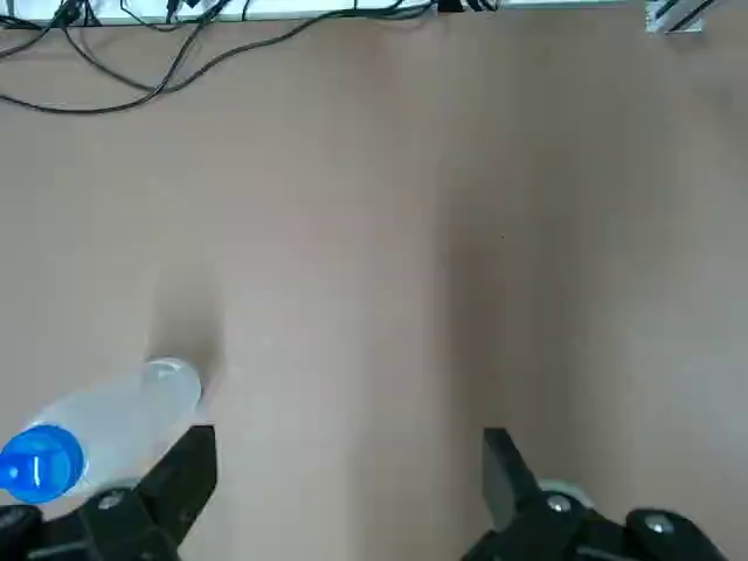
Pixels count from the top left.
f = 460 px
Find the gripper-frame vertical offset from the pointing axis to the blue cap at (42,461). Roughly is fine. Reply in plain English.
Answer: For the arm to point straight at the blue cap at (42,461), its up/down shift in the tool frame is 12 cm down.
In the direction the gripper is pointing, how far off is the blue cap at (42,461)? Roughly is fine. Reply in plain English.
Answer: The axial distance from the jaws to the blue cap at (42,461) is 20 cm.
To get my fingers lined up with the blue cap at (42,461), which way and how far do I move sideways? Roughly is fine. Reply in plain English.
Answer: The lateral shift required before the jaws line up with the blue cap at (42,461) is 27 cm to the left.
